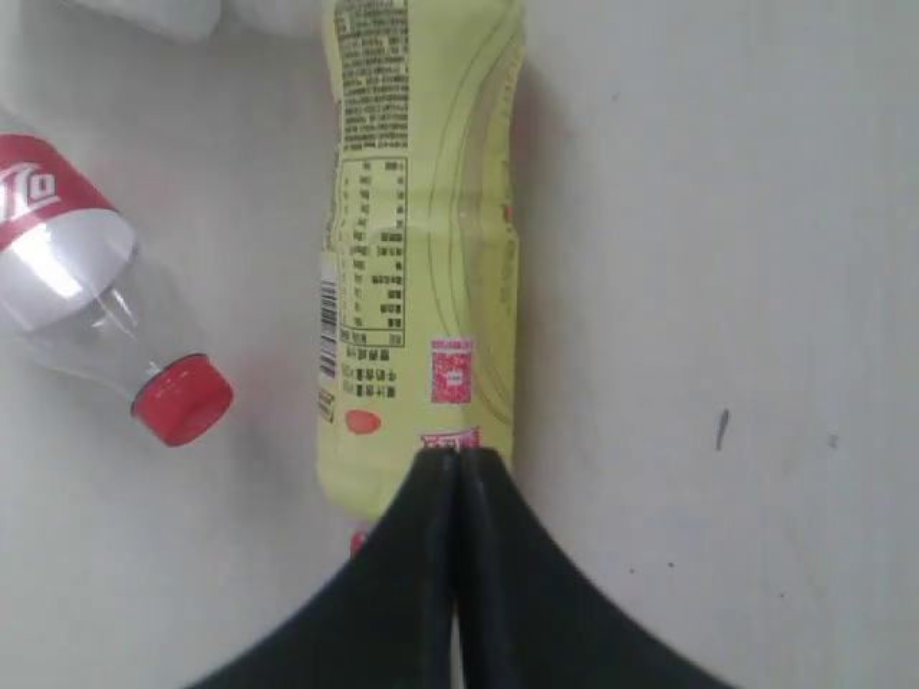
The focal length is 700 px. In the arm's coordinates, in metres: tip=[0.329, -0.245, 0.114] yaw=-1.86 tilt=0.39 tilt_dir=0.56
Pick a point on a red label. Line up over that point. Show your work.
Red label: pixel (43, 187)
Spot straight below the gripper: (575, 365)
Offset right in the picture ≈ -0.193 m
Offset up in the picture ≈ 0.063 m
Picture right, in the arm's axes = (cos(yaw), sin(yaw)) = (cos(-1.86), sin(-1.86)) = (-0.285, -0.958)
Picture up, in the arm's axes = (-sin(yaw), cos(yaw)) = (0.958, -0.285)
Move = offset right × picture right + offset up × picture up = -0.193 × (-0.285, -0.958) + 0.063 × (0.958, -0.285) = (0.115, 0.167) m
Target = tip + move = (0.329, -0.245) + (0.115, 0.167) = (0.444, -0.078) m
Distance to move = √(0.115² + 0.167²) = 0.203 m
Lined up already (within 0.02 m)? 0.203 ≥ 0.02, so no
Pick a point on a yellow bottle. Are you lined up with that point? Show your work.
Yellow bottle: pixel (420, 247)
Spot straight below the gripper: (575, 365)
Offset right in the picture ≈ -0.036 m
Offset up in the picture ≈ 0.041 m
Picture right, in the arm's axes = (cos(yaw), sin(yaw)) = (cos(-1.86), sin(-1.86)) = (-0.285, -0.958)
Picture up, in the arm's axes = (-sin(yaw), cos(yaw)) = (0.958, -0.285)
Move = offset right × picture right + offset up × picture up = -0.036 × (-0.285, -0.958) + 0.041 × (0.958, -0.285) = (0.050, 0.023) m
Target = tip + move = (0.329, -0.245) + (0.050, 0.023) = (0.379, -0.222) m
Distance to move = √(0.050² + 0.023²) = 0.055 m
Lined up (within 0.02 m)? 0.055 ≥ 0.02, so no
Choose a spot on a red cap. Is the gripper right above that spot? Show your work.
Red cap: pixel (190, 395)
Spot straight below the gripper: (575, 365)
Offset right in the picture ≈ -0.132 m
Offset up in the picture ≈ -0.012 m
Picture right, in the arm's axes = (cos(yaw), sin(yaw)) = (cos(-1.86), sin(-1.86)) = (-0.285, -0.958)
Picture up, in the arm's axes = (-sin(yaw), cos(yaw)) = (0.958, -0.285)
Move = offset right × picture right + offset up × picture up = -0.132 × (-0.285, -0.958) + (-0.012) × (0.958, -0.285) = (0.026, 0.130) m
Target = tip + move = (0.329, -0.245) + (0.026, 0.130) = (0.355, -0.115) m
Distance to move = √(0.026² + 0.130²) = 0.133 m
Lined up (within 0.02 m)? 0.133 ≥ 0.02, so no
